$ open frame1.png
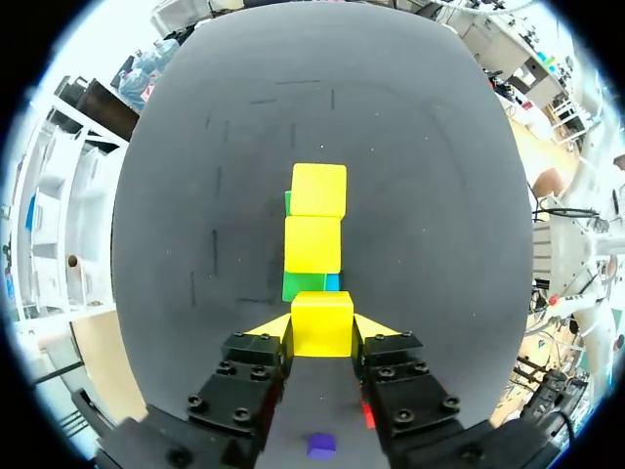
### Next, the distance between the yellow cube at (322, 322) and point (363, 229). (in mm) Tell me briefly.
I get 120 mm.

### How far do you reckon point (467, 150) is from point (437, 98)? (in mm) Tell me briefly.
They're about 92 mm apart.

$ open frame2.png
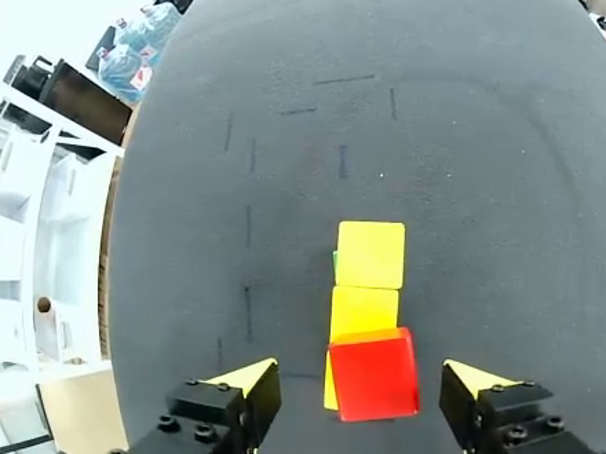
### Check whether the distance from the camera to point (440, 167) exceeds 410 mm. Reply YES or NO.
NO.

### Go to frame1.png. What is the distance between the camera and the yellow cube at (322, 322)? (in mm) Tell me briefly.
It's roughly 99 mm from the lens.

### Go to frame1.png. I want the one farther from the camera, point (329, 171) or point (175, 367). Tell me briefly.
Probably point (175, 367).

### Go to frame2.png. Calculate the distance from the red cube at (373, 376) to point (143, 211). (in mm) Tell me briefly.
Close to 304 mm.

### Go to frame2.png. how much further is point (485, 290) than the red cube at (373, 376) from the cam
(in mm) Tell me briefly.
81 mm.

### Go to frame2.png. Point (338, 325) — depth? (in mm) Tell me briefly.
Estimated at 127 mm.

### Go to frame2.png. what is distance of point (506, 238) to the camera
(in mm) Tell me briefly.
Looks like 183 mm.

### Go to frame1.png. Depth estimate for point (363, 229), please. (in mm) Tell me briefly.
Approximately 199 mm.

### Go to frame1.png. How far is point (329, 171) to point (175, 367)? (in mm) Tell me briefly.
approx 303 mm

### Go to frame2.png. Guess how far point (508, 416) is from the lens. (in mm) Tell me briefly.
48 mm or so.

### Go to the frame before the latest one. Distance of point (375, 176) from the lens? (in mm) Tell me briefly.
It's roughly 203 mm from the lens.

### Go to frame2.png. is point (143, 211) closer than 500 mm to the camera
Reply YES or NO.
YES.

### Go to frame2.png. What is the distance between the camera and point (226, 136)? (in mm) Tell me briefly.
283 mm from the camera.

